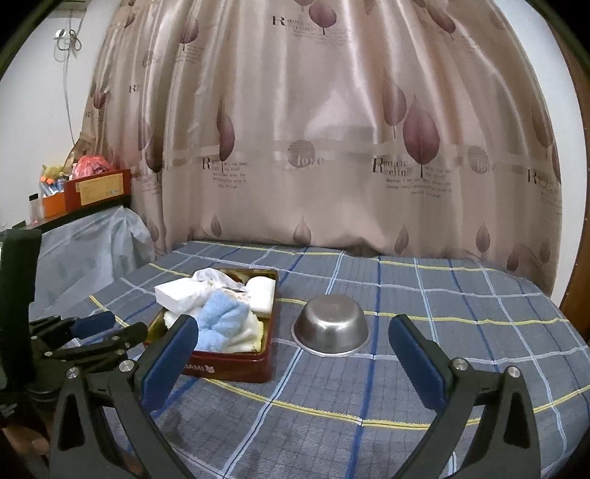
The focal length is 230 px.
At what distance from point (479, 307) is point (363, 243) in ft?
1.142

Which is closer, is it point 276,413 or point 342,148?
point 276,413

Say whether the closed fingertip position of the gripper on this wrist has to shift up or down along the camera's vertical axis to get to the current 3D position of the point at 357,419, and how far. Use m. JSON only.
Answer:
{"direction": "down", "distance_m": 0.143}

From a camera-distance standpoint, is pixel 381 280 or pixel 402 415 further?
pixel 381 280

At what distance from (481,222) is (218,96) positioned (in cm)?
88.0

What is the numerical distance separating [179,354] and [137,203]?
1.073m

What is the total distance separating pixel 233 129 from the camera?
0.580 metres

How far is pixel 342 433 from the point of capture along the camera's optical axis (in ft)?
0.557

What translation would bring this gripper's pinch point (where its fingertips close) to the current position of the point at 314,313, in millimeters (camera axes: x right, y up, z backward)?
(29, -57, -193)

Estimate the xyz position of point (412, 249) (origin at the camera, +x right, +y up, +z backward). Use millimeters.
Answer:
(324, 2, -564)

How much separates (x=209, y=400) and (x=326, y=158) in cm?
57.8

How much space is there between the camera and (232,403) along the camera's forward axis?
0.209m

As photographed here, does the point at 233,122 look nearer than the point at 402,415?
No

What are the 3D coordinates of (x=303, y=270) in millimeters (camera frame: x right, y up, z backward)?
(22, -48, -540)

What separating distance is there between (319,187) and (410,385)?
0.510 meters

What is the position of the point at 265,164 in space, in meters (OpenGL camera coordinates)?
(-0.079, 0.238, -0.600)

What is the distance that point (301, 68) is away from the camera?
0.473m

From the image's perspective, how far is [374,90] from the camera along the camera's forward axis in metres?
0.428

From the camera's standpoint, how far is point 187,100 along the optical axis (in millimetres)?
575

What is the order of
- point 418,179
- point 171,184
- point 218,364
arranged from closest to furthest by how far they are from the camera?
point 218,364, point 418,179, point 171,184

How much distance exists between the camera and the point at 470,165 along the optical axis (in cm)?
43.5

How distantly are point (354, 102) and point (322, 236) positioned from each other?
14.86 inches

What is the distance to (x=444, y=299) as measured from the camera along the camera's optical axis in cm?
38.8

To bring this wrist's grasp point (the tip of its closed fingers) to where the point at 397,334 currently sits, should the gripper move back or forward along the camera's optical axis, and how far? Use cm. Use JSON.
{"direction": "back", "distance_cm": 3.6}

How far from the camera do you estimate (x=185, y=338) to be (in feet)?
0.293

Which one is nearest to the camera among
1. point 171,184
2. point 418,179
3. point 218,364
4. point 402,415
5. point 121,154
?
point 402,415

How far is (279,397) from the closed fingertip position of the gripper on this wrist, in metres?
0.163
